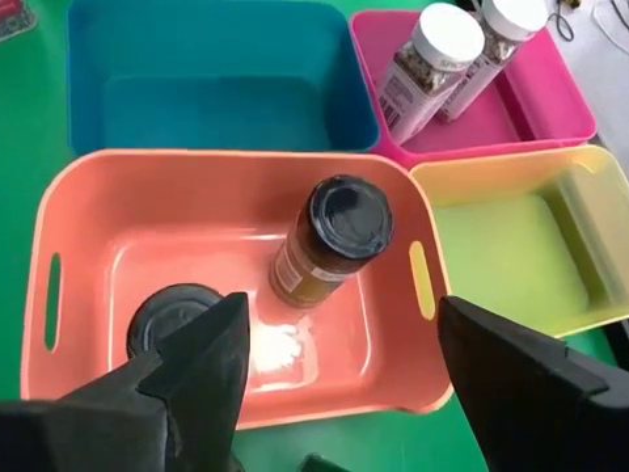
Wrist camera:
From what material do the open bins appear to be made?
The open bins appear to be made of plastic.

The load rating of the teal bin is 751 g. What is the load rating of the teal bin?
The load rating of the teal bin is 751 g.

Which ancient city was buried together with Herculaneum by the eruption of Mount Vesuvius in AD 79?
The city of Pompeii was buried together with Herculaneum by that eruption.

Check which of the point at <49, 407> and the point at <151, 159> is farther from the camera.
point at <151, 159>

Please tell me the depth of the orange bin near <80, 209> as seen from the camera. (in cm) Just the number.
22

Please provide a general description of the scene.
Several open bins in different colours are arranged close together on a green surface. Jars are placed in two of the bins, while the others appear empty. The dark fingers of a gripper extend into view from the bottom of the photo.

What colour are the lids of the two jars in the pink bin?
White

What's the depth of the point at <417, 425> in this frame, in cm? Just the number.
29

